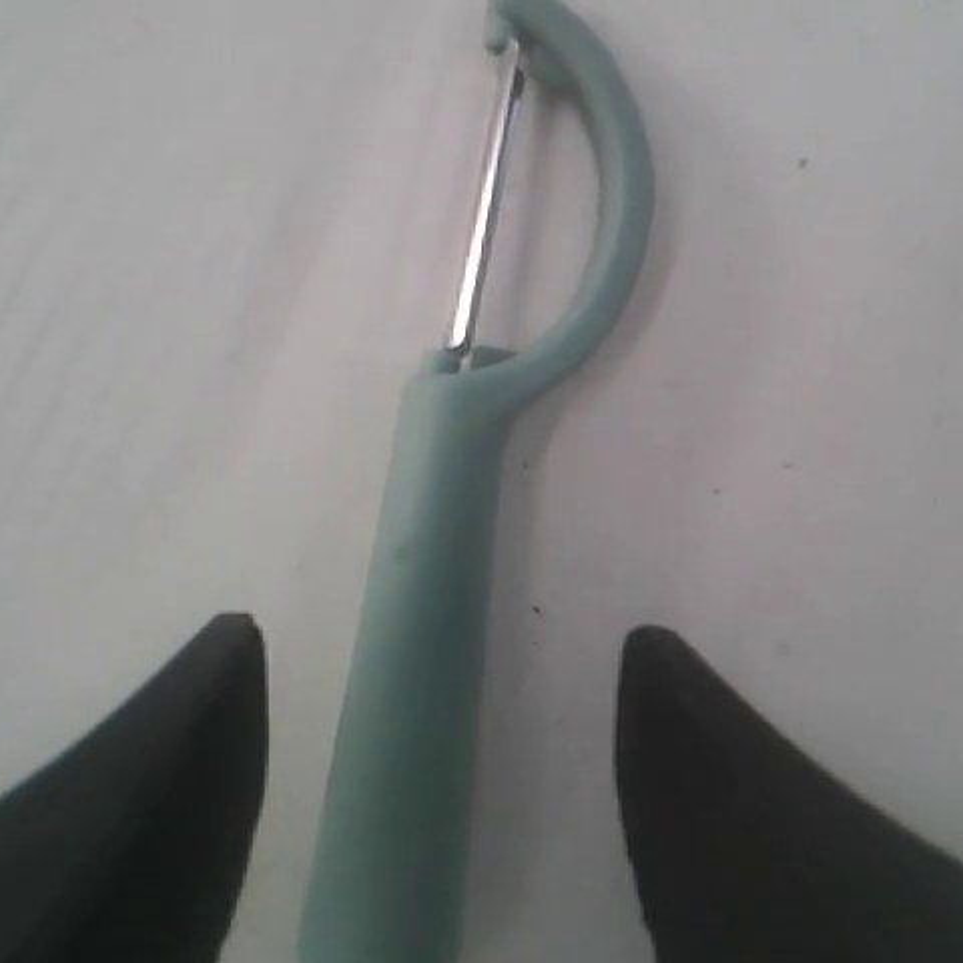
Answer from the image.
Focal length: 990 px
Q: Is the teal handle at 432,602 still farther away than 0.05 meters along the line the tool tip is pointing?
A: No
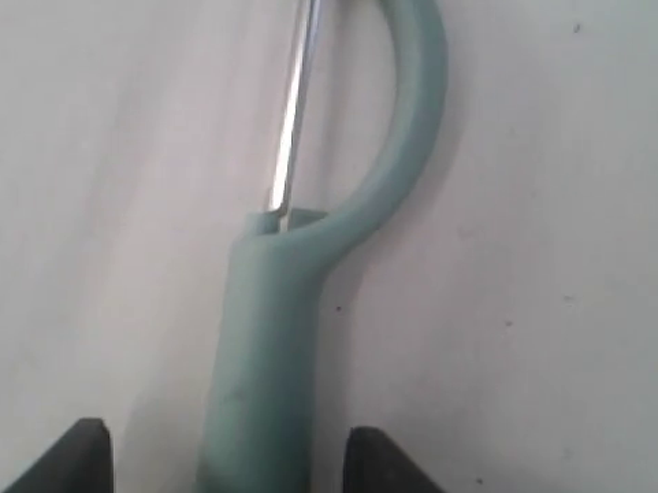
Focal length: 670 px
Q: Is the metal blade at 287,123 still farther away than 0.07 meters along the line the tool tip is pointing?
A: No
